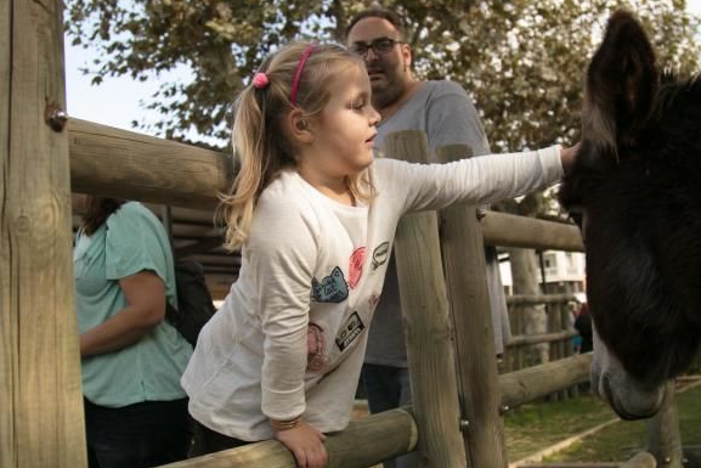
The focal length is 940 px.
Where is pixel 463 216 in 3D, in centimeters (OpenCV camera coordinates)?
(39, -6, 321)

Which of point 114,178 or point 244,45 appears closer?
point 114,178

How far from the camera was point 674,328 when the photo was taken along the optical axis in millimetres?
2263

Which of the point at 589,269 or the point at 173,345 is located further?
the point at 173,345

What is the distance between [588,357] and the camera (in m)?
4.64

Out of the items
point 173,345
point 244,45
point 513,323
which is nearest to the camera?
point 173,345

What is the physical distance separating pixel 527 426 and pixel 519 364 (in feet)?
7.49

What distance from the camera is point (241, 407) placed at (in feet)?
7.73

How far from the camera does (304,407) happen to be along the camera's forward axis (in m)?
2.25

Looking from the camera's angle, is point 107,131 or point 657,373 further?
point 657,373

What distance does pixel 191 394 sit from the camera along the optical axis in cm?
248

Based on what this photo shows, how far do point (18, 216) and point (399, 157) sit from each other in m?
1.59

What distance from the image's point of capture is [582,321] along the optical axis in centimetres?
1774

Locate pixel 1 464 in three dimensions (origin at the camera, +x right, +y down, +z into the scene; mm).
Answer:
(-561, 372, 1528)

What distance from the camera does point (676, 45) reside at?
21.4m

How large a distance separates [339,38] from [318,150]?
11.7 metres

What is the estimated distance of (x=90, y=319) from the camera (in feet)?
11.6

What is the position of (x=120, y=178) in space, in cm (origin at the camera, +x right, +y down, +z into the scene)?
(-46, -11, 190)

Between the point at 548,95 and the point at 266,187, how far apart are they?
15554mm

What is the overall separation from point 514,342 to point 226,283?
178 inches

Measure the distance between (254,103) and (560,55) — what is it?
1580cm

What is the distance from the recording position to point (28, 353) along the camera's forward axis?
5.14 feet

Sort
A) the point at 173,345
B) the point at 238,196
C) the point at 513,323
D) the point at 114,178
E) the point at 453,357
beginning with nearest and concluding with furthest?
the point at 114,178, the point at 238,196, the point at 453,357, the point at 173,345, the point at 513,323
